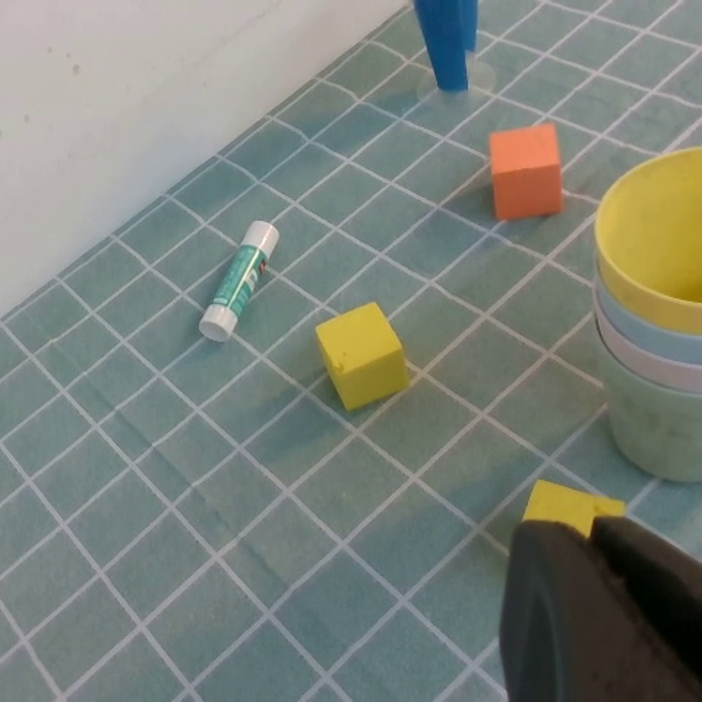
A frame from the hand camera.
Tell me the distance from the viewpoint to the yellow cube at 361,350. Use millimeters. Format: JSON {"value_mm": 441}
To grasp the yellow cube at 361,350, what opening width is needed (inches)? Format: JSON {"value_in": 1.5}
